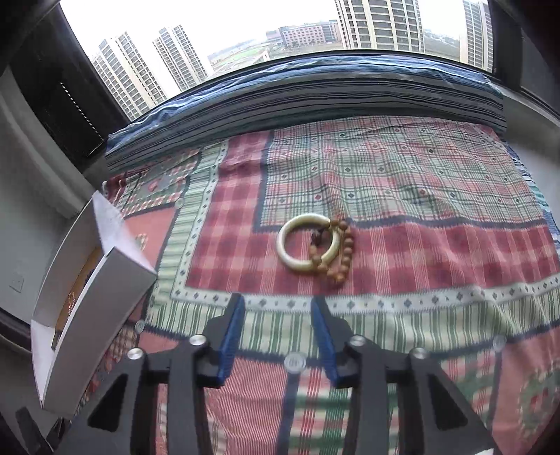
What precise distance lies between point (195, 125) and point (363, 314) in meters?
0.53

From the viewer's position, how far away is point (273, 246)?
0.926 ft

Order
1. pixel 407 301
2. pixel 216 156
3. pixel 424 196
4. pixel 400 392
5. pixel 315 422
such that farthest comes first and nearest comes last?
1. pixel 216 156
2. pixel 424 196
3. pixel 407 301
4. pixel 315 422
5. pixel 400 392

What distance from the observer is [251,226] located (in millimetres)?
312

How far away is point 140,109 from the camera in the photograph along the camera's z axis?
0.56 m

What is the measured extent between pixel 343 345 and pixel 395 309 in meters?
0.16

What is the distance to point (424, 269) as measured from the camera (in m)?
0.20

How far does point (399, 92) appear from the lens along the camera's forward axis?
0.30 metres

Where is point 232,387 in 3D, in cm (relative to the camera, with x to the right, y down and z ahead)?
(-5.0, 16.4, 20.0)

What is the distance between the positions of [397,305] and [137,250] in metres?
0.41

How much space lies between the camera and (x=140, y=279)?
0.950 feet

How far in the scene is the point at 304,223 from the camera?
0.28m

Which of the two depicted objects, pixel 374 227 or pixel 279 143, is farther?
pixel 279 143

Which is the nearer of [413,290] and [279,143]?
[413,290]

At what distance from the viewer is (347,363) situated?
68 millimetres

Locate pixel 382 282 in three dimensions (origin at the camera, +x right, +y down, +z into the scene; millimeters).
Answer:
(115, 44, 212)

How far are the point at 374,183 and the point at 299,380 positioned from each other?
272 millimetres
